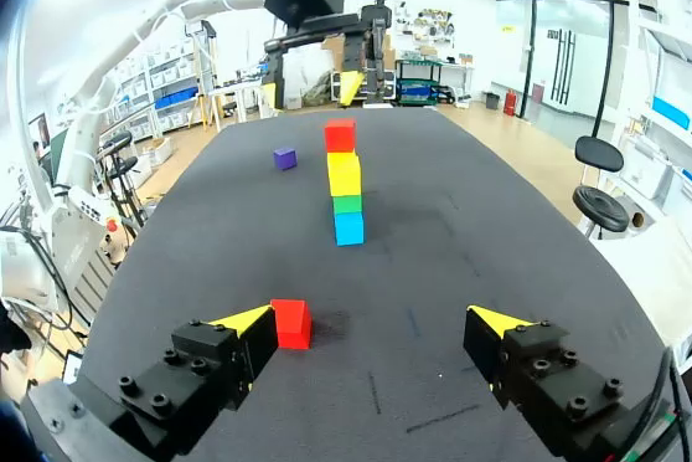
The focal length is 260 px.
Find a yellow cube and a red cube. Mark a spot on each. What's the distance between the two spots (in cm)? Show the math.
Yellow cube: pixel (342, 164), depth ≈ 25.6 cm
Red cube: pixel (293, 319), depth ≈ 18.0 cm
Gap across the image ≈ 13.3 cm
Depth gap = 25.6 − 18.0 = 7.6 cm
Total distance = √(gap across the image² + depth gap²) = √(13.3² + 7.6²) = 15.3 cm
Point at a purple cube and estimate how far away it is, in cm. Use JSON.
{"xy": [285, 158], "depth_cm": 42.7}
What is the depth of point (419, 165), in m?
0.45
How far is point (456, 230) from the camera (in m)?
0.32
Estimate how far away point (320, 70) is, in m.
3.58
